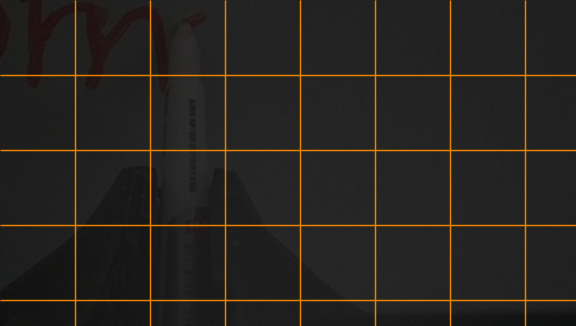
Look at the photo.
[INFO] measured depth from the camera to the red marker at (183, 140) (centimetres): 15.1
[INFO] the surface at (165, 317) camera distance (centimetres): 11.0
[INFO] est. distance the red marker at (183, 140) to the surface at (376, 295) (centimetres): 13.9
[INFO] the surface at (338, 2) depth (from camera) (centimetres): 19.9
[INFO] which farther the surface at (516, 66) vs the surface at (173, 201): surface at (516, 66)
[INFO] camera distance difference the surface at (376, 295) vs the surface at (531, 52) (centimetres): 5.0
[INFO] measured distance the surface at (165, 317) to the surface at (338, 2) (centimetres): 11.7
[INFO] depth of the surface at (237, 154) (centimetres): 22.3
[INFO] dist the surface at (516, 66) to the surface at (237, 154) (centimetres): 8.9
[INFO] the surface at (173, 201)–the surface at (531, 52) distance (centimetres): 13.0
